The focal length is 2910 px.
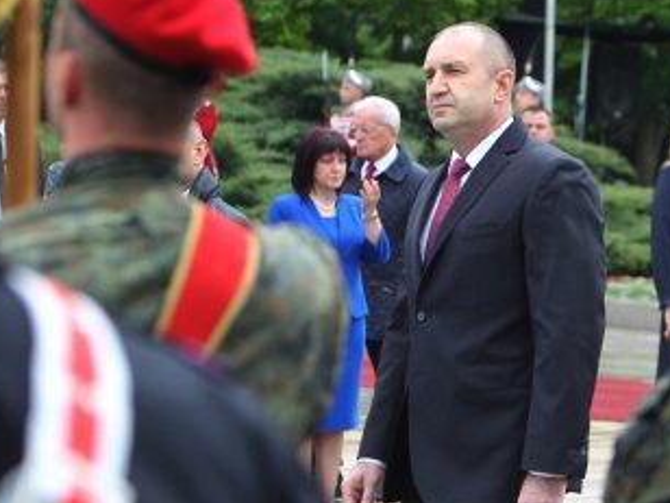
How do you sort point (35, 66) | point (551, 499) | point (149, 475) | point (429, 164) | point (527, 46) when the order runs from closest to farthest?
point (149, 475)
point (35, 66)
point (551, 499)
point (429, 164)
point (527, 46)

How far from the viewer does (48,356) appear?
2247mm

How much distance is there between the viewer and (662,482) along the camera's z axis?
3.89 metres

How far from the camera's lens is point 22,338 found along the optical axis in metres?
2.24

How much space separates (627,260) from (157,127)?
28.4 metres

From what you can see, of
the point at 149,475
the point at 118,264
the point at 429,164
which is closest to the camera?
the point at 149,475

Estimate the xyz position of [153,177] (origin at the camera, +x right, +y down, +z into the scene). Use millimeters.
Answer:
(-237, -97, 3824)

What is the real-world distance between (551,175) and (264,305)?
144 inches

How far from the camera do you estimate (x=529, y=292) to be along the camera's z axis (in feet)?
24.3

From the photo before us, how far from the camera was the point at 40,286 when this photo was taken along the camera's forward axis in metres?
2.36

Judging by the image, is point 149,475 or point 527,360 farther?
point 527,360

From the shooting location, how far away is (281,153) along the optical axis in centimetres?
2927

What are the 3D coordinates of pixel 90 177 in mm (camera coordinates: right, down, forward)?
(-319, -97, 3828)

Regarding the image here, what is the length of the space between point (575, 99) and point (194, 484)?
40.1 meters

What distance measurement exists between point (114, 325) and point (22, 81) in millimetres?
2436

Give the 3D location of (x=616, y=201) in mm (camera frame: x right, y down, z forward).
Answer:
(3188, -567, 32899)

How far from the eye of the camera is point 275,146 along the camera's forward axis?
29.5 metres

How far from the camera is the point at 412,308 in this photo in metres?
7.70

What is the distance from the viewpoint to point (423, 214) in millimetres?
7737

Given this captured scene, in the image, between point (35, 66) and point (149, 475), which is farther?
point (35, 66)

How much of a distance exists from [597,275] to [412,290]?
582 millimetres

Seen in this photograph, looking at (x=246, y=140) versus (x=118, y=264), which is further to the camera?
(x=246, y=140)

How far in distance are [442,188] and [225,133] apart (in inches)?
851
